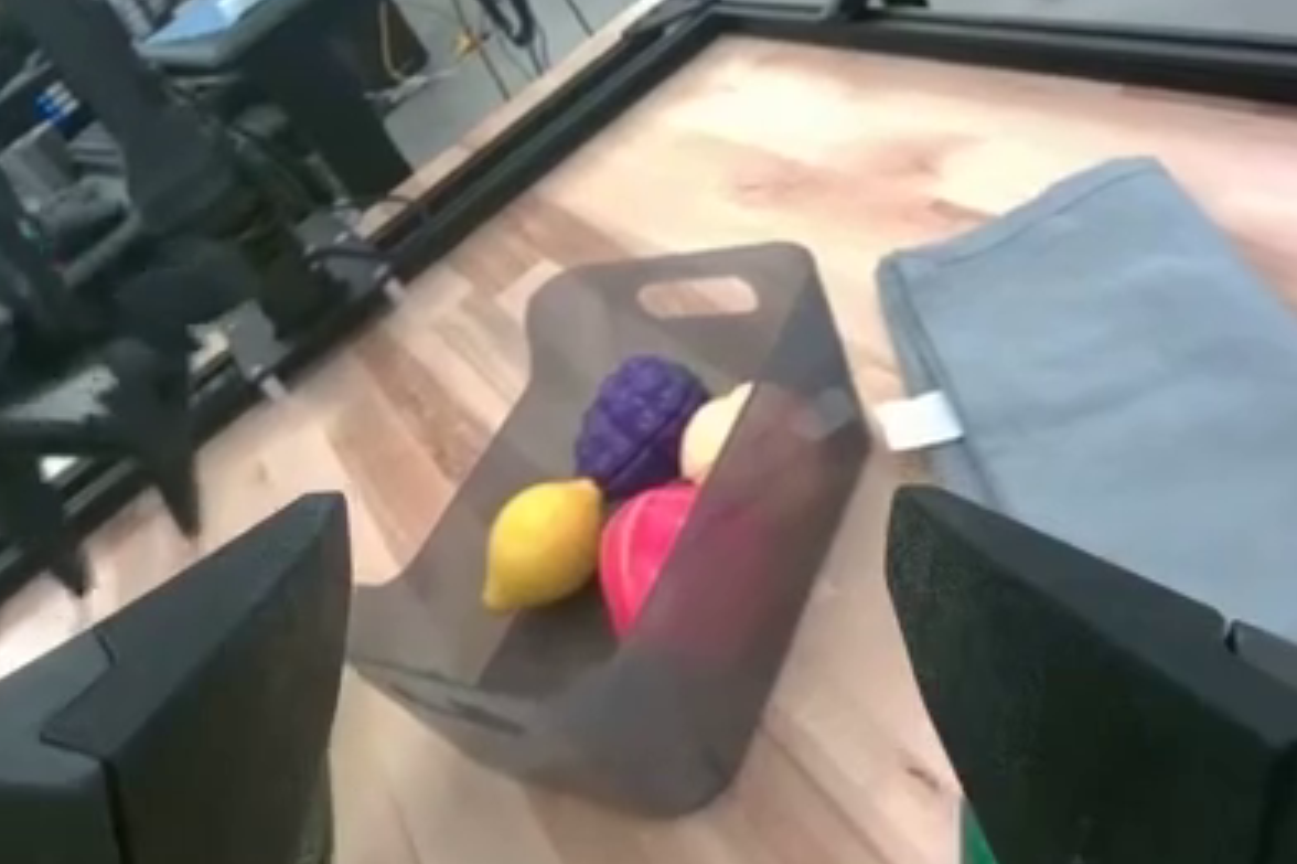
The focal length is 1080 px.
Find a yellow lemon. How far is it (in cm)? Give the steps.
Location: (540, 537)
Edge pixels: (544, 484), (544, 604)
Apparent span = 604 - 484 = 120 px
Physical span ≈ 4.6 cm
Distance = focal length · physical span / apparent span = 1080 · 4.6 / 120 = 41.4 cm
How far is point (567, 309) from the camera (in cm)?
47.0
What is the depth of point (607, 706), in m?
0.294
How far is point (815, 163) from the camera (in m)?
0.590
